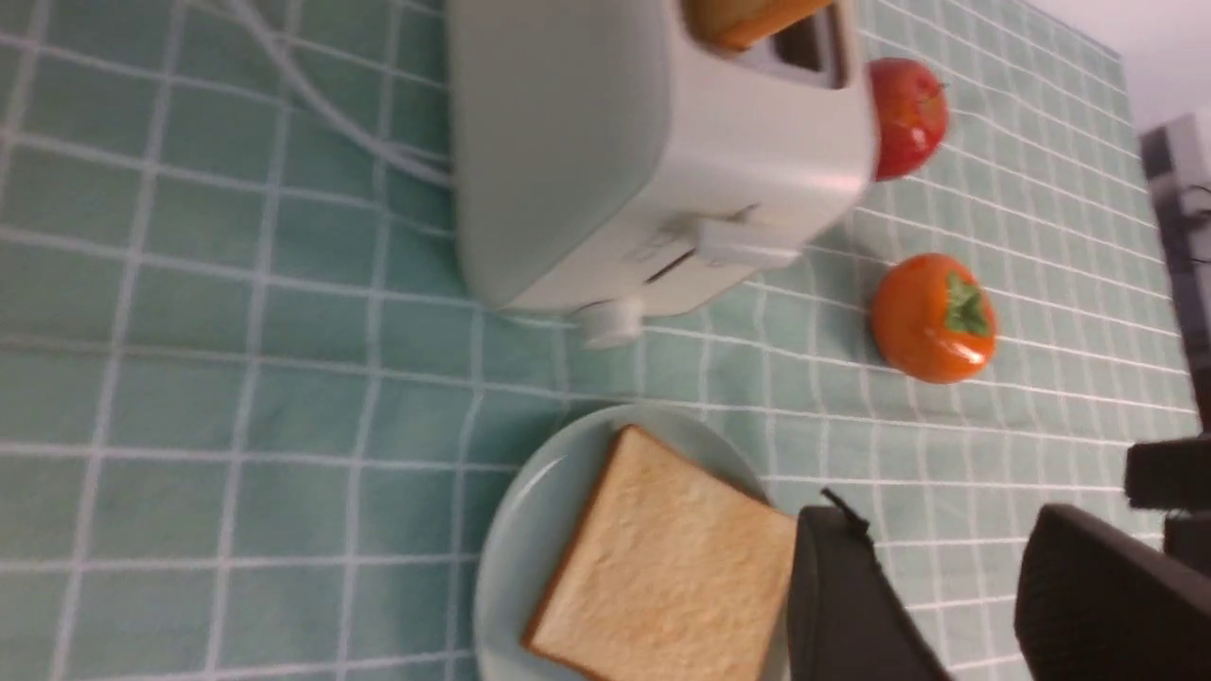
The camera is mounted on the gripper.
Moving the orange persimmon toward the plate at (535, 518): up or down, as seen in the picture?
(A) up
(B) down

B

Which is it in the photo: is the orange persimmon to the left or to the right of the bread machine at (662, 157)?
(A) right
(B) left

A

Moving the orange persimmon toward the plate at (535, 518): is that a move to the left or to the right in this view?
(A) right
(B) left

B

In comparison to the orange persimmon, how is the bread machine at (662, 157) placed relative to the camera: farther or closer?
(A) closer
(B) farther

A

